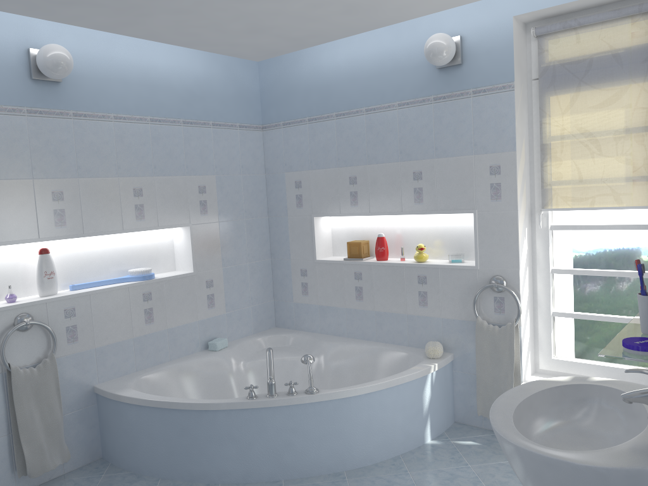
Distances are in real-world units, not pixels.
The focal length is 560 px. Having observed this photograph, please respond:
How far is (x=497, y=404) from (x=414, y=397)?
5.27 feet

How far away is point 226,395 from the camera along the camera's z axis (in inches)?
148

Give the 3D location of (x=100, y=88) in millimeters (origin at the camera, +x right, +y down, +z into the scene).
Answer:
(-1325, -913, 3324)

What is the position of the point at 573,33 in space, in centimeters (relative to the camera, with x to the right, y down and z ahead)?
(135, -114, 305)

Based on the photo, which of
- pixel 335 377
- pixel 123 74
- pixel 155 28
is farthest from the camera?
pixel 335 377

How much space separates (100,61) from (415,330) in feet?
8.39

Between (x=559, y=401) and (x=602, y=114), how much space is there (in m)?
1.84

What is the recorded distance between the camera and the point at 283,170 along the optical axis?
427 cm

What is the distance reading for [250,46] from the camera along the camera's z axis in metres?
3.37

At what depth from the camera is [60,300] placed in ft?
10.3

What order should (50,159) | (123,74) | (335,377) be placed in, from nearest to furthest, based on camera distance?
1. (50,159)
2. (123,74)
3. (335,377)

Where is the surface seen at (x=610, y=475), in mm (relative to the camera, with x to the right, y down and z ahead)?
(651, 528, 1274)

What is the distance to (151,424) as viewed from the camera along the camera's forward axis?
10.0 feet

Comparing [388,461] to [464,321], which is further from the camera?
[464,321]

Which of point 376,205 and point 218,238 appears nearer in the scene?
point 376,205

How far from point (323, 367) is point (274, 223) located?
1207mm

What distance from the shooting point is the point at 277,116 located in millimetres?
4247

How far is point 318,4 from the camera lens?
2.69 m

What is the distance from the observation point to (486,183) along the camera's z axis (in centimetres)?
327

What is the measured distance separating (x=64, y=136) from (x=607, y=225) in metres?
3.05

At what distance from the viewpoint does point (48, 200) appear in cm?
309

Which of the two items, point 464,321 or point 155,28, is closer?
point 155,28

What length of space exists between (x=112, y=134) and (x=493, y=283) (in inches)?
96.1
